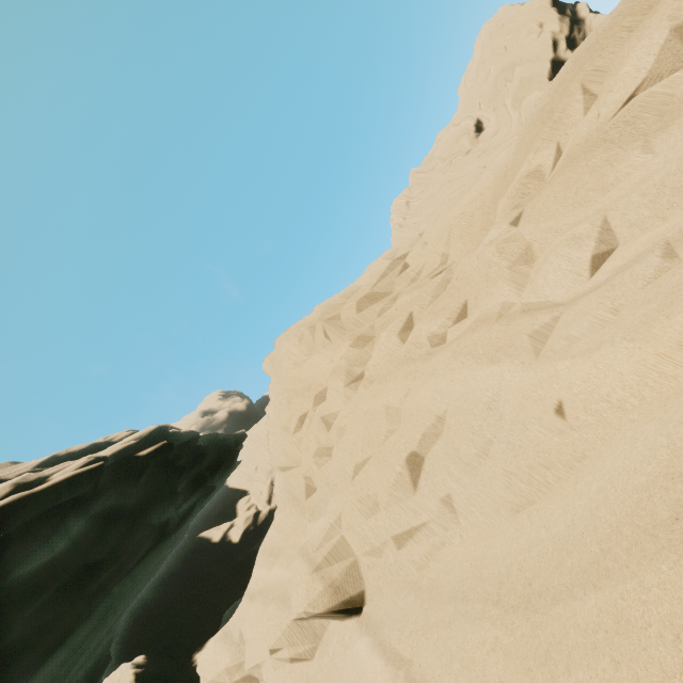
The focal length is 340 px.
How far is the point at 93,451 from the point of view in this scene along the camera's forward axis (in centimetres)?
1806

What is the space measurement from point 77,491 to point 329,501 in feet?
38.2

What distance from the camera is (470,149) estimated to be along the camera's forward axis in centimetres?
4519

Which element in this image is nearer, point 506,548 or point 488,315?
point 506,548

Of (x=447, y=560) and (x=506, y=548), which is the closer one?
(x=506, y=548)

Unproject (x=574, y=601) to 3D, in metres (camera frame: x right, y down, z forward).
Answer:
(1.02, 1.14, 1.49)

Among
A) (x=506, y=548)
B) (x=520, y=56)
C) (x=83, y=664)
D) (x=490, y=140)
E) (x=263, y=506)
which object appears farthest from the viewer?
(x=263, y=506)

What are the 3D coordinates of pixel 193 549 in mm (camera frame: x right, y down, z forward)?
(-22804, 32024, 52688)

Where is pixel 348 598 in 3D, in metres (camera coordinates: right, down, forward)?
(0.06, 2.19, 2.92)

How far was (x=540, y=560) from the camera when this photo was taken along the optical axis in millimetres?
1815

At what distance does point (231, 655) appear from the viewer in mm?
4324

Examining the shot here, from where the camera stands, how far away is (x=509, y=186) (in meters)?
3.33

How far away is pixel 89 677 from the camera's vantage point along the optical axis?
64.0ft

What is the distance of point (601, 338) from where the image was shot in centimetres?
205

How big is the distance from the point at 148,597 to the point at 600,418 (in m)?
61.3

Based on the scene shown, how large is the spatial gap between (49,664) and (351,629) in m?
16.0

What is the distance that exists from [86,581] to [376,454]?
46.5 feet

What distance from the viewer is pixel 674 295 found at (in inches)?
67.4

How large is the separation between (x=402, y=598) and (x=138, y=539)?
46.2 feet

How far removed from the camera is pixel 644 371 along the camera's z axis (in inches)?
70.6

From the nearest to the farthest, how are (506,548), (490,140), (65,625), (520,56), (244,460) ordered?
(506,548) → (65,625) → (520,56) → (490,140) → (244,460)

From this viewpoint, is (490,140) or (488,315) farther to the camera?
(490,140)

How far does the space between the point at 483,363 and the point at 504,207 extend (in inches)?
66.2
